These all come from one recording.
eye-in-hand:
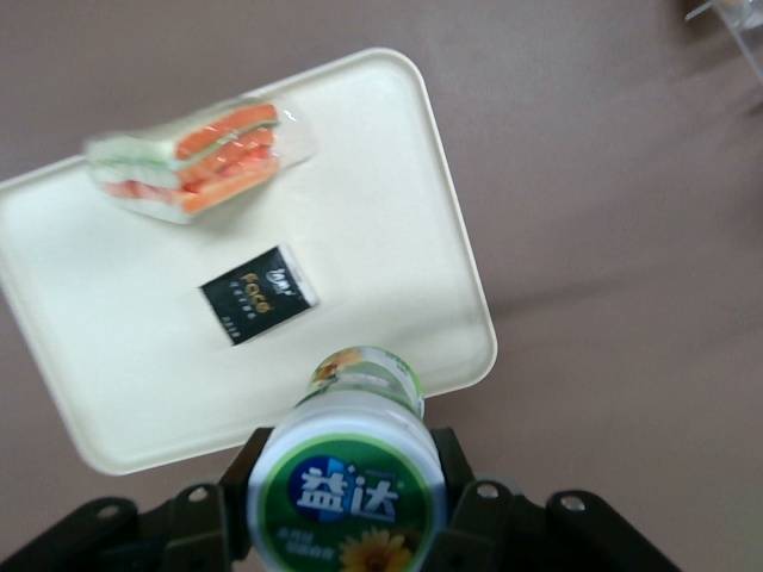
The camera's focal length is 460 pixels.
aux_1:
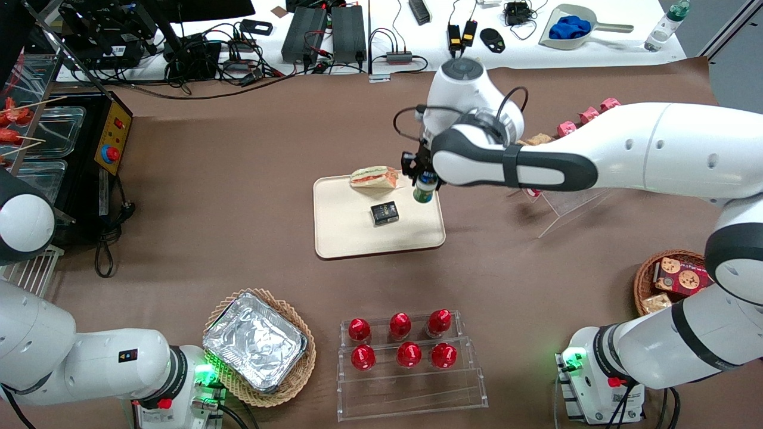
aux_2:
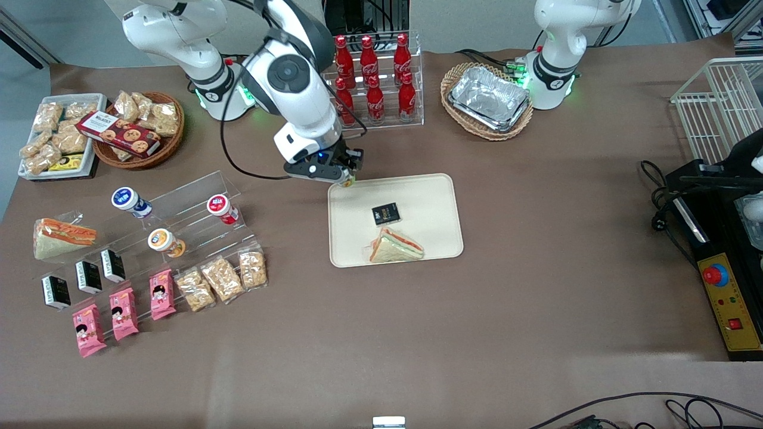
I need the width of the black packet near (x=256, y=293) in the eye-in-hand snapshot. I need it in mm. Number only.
69

